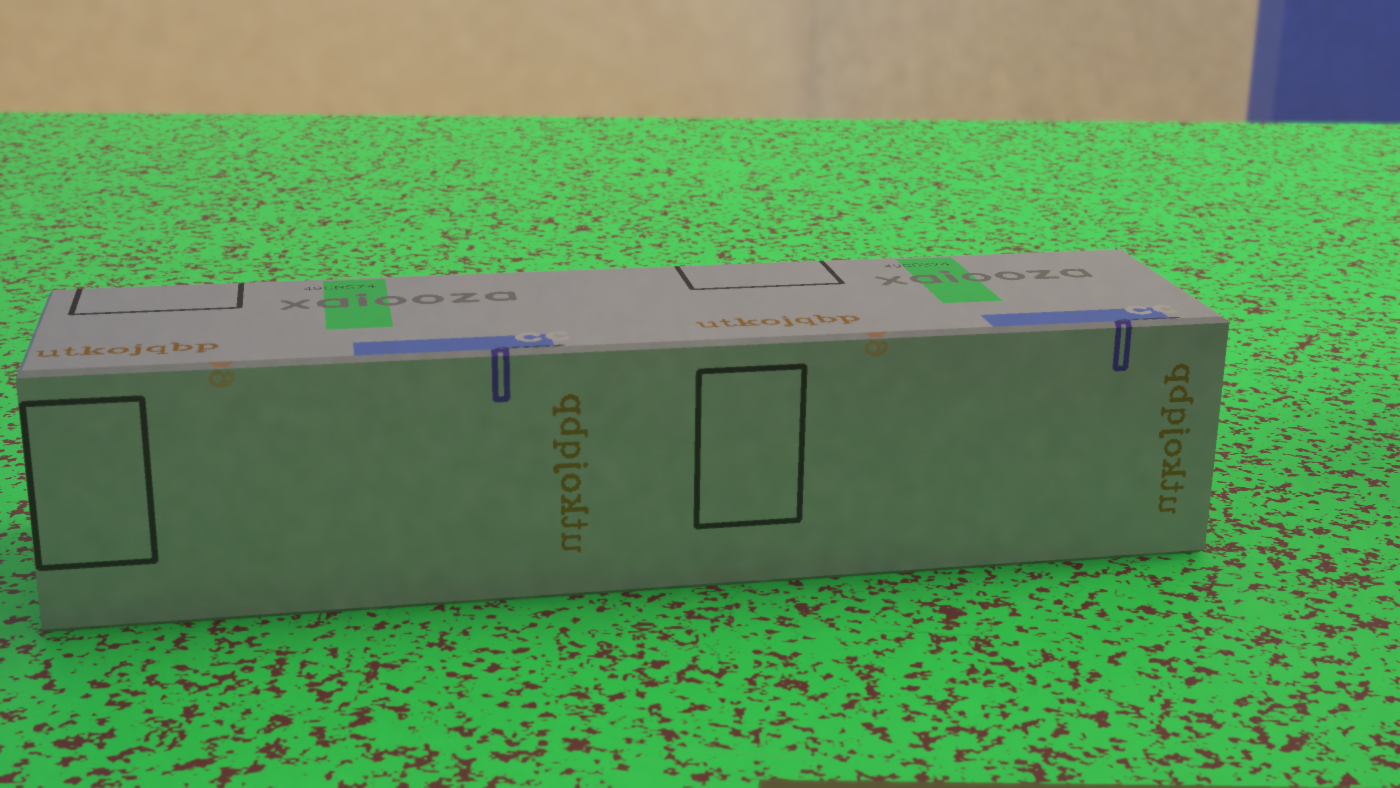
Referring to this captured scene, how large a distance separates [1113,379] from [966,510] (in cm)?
3.0

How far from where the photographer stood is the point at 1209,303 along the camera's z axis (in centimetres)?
45.0

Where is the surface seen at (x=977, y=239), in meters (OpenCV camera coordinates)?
(0.070, -0.039, 0.501)

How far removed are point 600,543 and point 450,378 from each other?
3.4 cm

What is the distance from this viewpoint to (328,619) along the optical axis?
11.34 inches

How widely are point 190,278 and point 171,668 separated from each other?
0.200 metres

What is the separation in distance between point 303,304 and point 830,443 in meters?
0.083

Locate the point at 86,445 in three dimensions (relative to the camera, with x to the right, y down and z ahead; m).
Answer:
(-0.085, 0.007, 0.274)

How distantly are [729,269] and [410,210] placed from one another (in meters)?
0.215

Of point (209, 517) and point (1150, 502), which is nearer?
point (209, 517)

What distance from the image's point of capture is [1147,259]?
0.485 m

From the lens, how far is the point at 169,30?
3607 millimetres

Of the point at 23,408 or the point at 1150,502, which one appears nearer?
the point at 23,408

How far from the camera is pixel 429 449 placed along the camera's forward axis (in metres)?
0.284

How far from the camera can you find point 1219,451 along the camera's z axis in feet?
1.179

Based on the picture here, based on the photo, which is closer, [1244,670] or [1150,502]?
[1244,670]

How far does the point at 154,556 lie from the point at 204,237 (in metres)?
0.224

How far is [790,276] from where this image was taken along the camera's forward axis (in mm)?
320

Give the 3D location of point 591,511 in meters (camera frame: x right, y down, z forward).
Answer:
(-0.016, 0.017, 0.292)

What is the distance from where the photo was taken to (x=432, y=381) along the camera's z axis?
0.921ft

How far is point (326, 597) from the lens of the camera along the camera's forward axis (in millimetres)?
288
